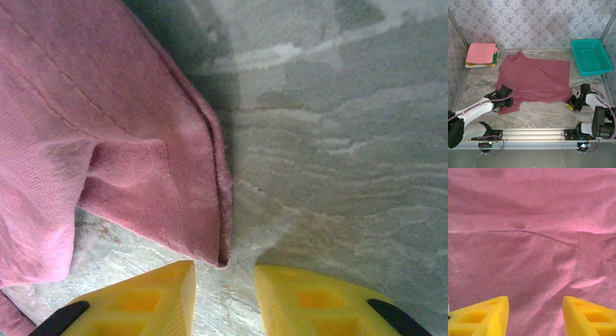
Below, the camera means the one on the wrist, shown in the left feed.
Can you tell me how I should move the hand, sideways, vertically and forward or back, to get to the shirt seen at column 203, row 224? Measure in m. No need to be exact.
Travel 0.01m left, 0.02m up and 0.00m back.
